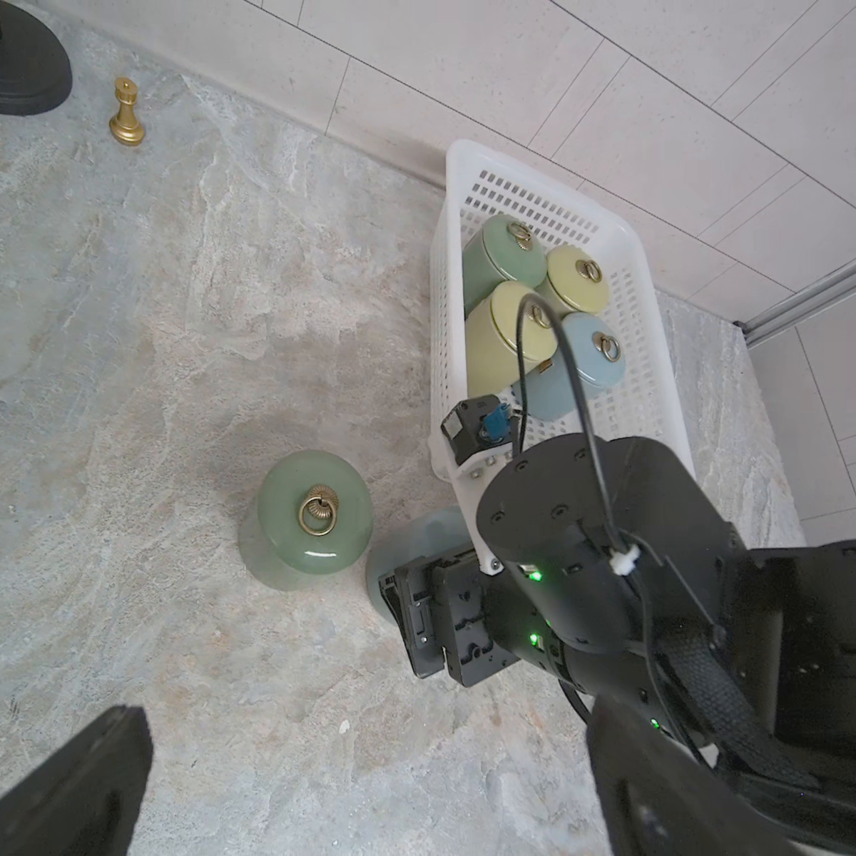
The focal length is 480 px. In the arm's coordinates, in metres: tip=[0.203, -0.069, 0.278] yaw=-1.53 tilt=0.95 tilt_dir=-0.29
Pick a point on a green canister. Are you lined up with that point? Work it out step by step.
Green canister: pixel (307, 524)
Spot straight below the gripper: (208, 684)
Gap right in the image ≈ 0.036 m
Gap up in the image ≈ 0.084 m
Image right, in the arm's axes = (cos(yaw), sin(yaw)) = (cos(-1.53), sin(-1.53)) = (0.041, -0.999)
Image up, in the arm's axes = (-sin(yaw), cos(yaw)) = (0.999, 0.041)
Move = gap right × image right + gap up × image up = 0.036 × (0.041, -0.999) + 0.084 × (0.999, 0.041) = (0.085, -0.033) m
Goal = tip + move = (0.203, -0.069) + (0.085, -0.033) = (0.288, -0.102) m
Distance to move = √(0.085² + (-0.033)²) = 0.091 m
Lined up (within 0.02 m)? 0.091 ≥ 0.02, so no
